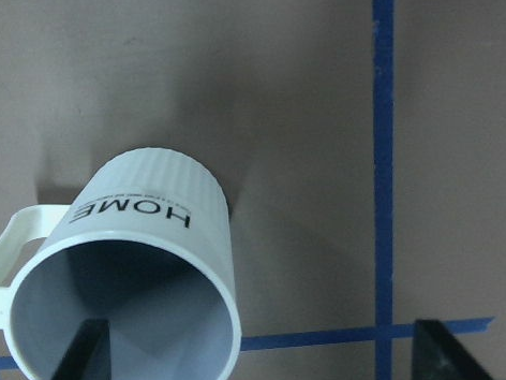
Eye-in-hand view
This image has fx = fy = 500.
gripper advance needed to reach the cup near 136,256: 4 in
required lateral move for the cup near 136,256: Left
